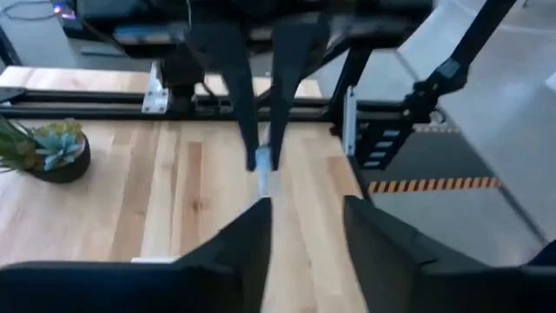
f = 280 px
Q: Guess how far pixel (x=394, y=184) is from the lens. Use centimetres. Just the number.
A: 153.4
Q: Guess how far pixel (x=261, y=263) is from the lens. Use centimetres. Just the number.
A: 7.9
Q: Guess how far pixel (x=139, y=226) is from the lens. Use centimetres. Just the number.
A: 46.0
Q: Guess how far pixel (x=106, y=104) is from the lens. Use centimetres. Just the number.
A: 61.5
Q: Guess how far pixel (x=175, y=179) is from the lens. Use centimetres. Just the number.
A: 53.0
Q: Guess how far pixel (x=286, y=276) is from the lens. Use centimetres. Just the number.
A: 44.6
